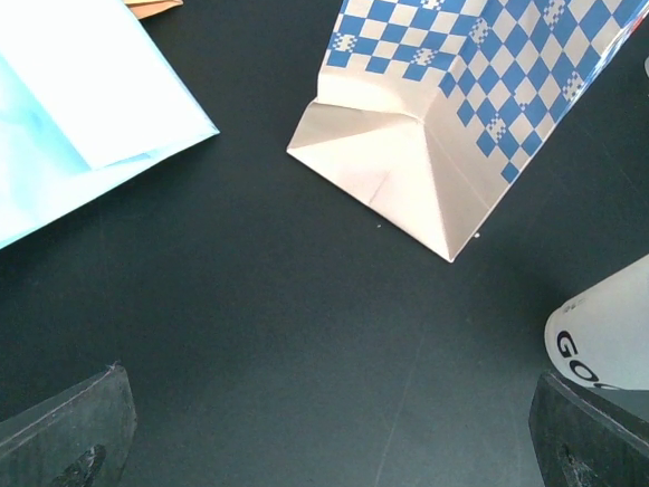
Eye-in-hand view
Query: The spot at pixel (22, 68) is how far from the camera? Roughly is fine. Tell me briefly.
Result: Close to 25 cm.
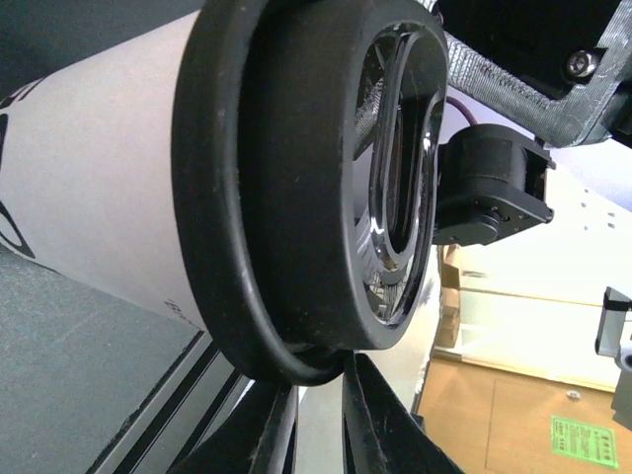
Query: The spot at pixel (65, 379) is how far from the camera? Roughly is fine. Tell me briefly.
Result: Close to 14 cm.
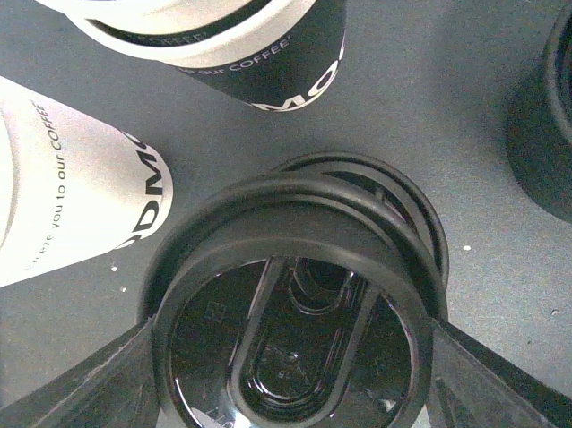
Query: The spot at pixel (295, 242) is how far from the camera? Roughly is fine. Tell me briefly.
Result: Close to 8 cm.
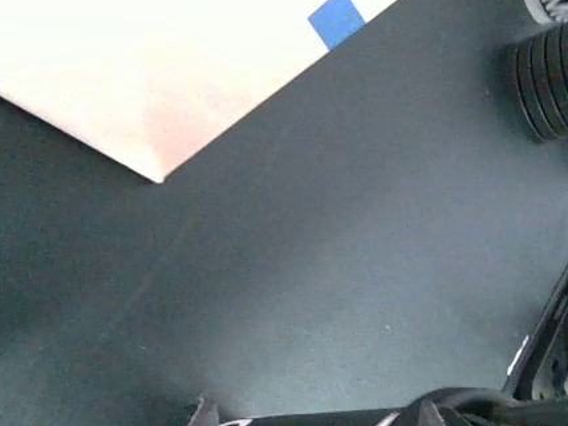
Query: The spot at pixel (77, 191) is how far from the camera? Roughly is fine. Tell me briefly.
Result: Close to 18 cm.
